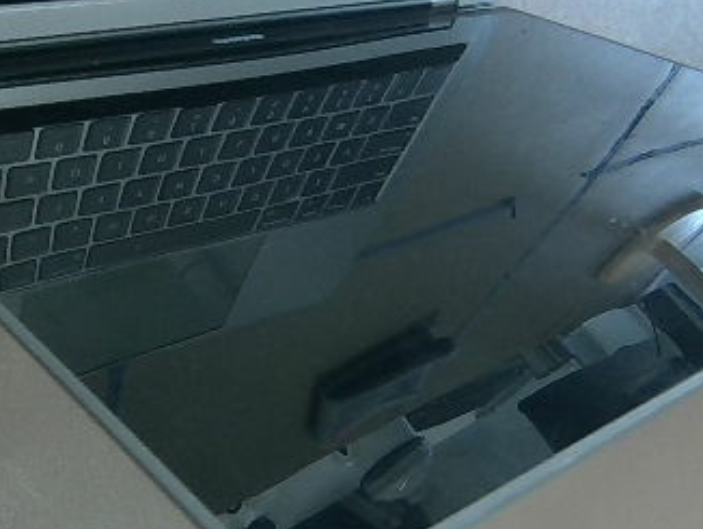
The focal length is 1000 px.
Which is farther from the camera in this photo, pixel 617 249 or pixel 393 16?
pixel 393 16

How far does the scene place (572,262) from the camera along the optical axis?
232mm

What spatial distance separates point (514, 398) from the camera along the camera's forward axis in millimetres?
175

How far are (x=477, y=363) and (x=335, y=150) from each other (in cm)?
10.8

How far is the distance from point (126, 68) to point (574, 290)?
16.3 centimetres

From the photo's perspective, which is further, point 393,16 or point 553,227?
point 393,16

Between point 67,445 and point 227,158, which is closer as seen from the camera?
point 227,158

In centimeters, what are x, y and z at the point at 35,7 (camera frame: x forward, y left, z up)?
(29.2, 9.4, 7.7)

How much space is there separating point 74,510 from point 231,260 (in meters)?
0.16

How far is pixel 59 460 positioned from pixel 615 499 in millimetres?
349

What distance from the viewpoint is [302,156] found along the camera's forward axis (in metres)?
0.27

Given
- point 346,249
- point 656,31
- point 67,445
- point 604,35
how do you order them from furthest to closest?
point 656,31 > point 604,35 > point 67,445 > point 346,249

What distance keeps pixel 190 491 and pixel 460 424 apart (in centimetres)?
4.7

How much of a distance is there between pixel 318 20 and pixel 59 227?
19.0 centimetres

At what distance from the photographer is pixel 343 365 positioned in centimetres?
17.7

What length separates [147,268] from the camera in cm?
19.8

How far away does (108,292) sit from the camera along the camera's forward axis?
18.7 centimetres

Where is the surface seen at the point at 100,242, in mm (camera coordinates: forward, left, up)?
(204, 52, 4)

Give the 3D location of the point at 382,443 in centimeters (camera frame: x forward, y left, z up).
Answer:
(15.8, -0.5, -2.8)

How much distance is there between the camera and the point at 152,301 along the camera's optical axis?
187mm

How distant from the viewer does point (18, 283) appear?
0.609ft

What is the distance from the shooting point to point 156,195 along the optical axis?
0.23m

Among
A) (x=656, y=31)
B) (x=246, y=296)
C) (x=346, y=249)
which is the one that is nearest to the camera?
(x=246, y=296)
